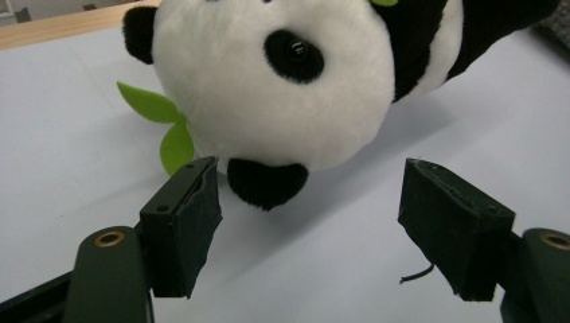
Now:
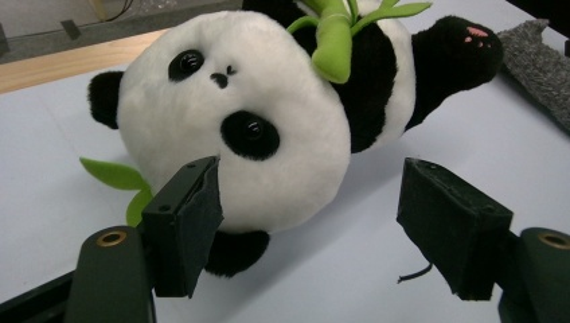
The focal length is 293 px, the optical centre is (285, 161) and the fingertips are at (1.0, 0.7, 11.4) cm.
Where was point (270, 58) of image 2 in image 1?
out of view
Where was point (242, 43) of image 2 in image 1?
out of view
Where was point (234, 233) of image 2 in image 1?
[272, 164]
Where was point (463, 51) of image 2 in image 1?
out of view
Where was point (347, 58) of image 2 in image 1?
out of view
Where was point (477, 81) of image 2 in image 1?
[534, 17]
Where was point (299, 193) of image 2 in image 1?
[342, 121]
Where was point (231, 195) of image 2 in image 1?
[272, 119]
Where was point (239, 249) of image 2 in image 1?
[277, 182]
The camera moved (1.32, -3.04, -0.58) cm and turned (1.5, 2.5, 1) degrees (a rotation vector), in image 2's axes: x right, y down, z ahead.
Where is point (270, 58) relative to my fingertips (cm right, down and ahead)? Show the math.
In image 1: out of view, so can't triangulate
Estimated depth ≈ 13.1 cm
Right of the camera = (x - centre x) · depth / focal length = (270 - 285) · 13.1 / 293 = -0.7 cm
Down from the camera = (y - centre y) · depth / focal length = (58 - 161) · 13.1 / 293 = -4.6 cm
From the fingertips = (right, down, depth) - fingertips = (-0.7, -4.6, 13.1) - (1.0, 0.7, 11.4) = (-1.7, -5.3, 1.7) cm
Is that point where the fingertips would close? no
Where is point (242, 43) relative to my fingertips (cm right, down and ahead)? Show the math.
In image 1: out of view, so can't triangulate
Estimated depth ≈ 13.1 cm
Right of the camera = (x - centre x) · depth / focal length = (242 - 285) · 13.1 / 293 = -1.9 cm
Down from the camera = (y - centre y) · depth / focal length = (43 - 161) · 13.1 / 293 = -5.3 cm
From the fingertips = (right, down, depth) - fingertips = (-1.9, -5.3, 13.1) - (1.0, 0.7, 11.4) = (-2.9, -6.0, 1.7) cm
Is that point where the fingertips would close? no
